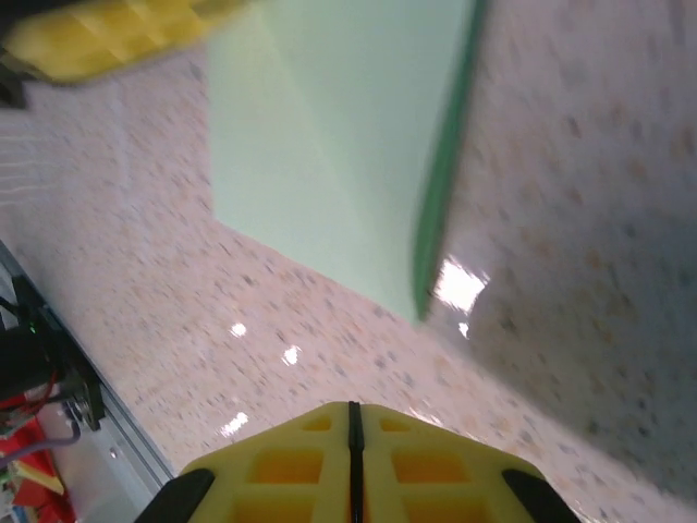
The sheet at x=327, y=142 lies at roughly 11 centimetres from the camera.
As shown by the wrist cam, the gripper reaches the sheet in aim by moving up.
